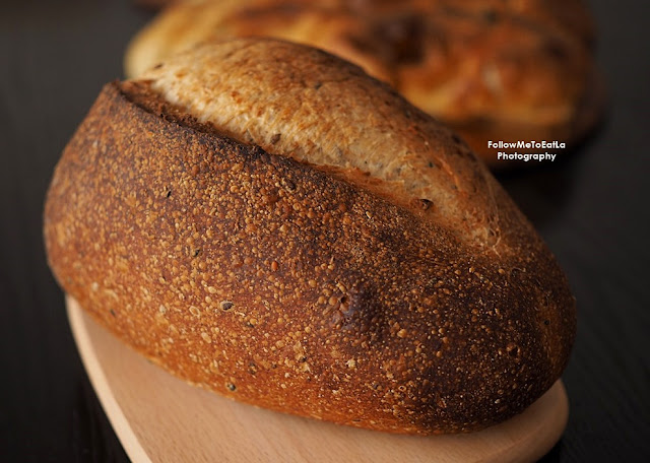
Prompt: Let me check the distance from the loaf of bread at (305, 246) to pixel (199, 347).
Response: It's about 6.3 centimetres.

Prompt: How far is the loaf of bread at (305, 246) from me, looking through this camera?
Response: The camera is 48.5 centimetres from the loaf of bread at (305, 246).

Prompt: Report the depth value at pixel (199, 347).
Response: Roughly 50.6 centimetres.

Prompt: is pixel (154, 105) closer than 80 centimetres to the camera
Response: Yes

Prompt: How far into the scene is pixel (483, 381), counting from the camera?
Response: The depth is 48.4 centimetres.

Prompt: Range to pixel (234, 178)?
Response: It's 49.5 centimetres away.

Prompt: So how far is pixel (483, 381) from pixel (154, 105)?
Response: It comes to 18.2 centimetres.

